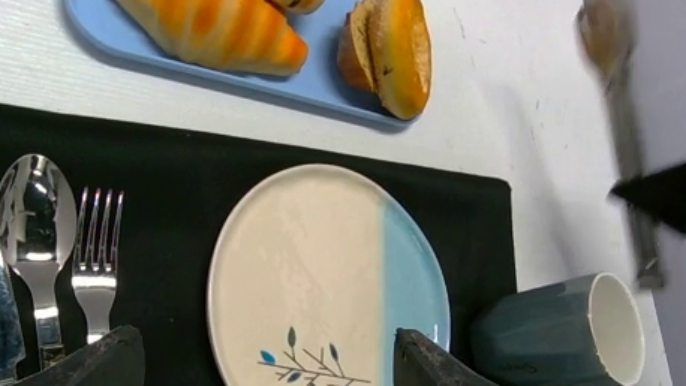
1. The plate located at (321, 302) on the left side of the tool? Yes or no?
no
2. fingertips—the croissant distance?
28.6 centimeters
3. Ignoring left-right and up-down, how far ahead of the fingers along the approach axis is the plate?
16.1 centimeters
